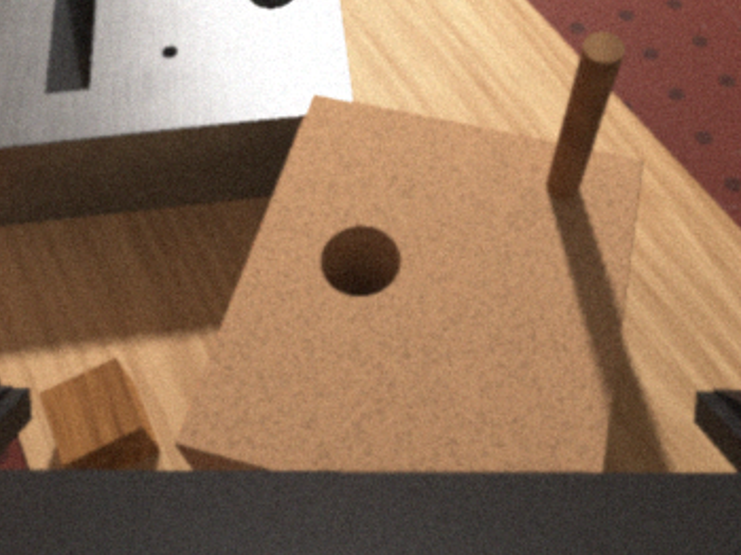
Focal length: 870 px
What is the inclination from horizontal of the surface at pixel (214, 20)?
About 0°

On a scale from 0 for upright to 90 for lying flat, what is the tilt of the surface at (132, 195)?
About 0°

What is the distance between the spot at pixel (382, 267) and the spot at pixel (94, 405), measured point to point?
About 111 mm

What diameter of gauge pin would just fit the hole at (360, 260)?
About 25 mm

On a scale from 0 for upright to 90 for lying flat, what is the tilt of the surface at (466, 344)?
About 90°

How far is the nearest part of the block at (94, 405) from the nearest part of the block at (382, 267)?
About 29 mm

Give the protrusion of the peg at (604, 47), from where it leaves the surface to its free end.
About 67 mm

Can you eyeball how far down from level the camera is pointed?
About 63°

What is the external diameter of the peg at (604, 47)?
About 11 mm

